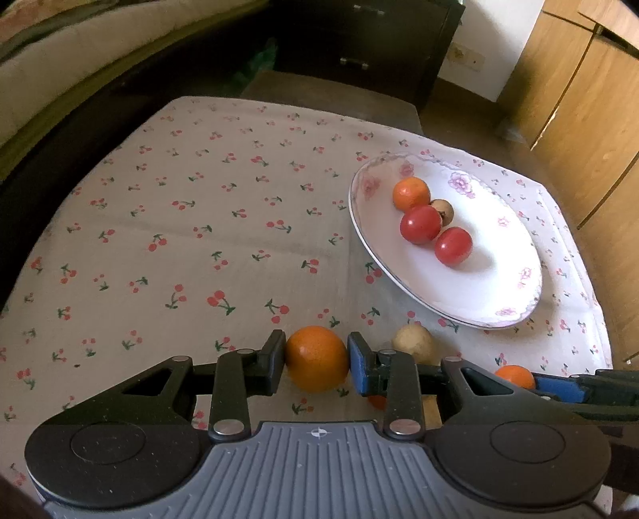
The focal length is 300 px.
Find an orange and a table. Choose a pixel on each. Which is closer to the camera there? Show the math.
Orange: pixel (316, 358), depth ≈ 13.6 cm
Table: pixel (200, 224), depth ≈ 21.5 cm
Compare the depths: 13.6 < 21.5
Answer: orange
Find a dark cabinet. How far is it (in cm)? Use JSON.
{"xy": [360, 44], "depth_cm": 73.9}
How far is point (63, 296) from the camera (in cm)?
15.4
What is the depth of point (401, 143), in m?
0.334
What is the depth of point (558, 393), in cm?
13.5
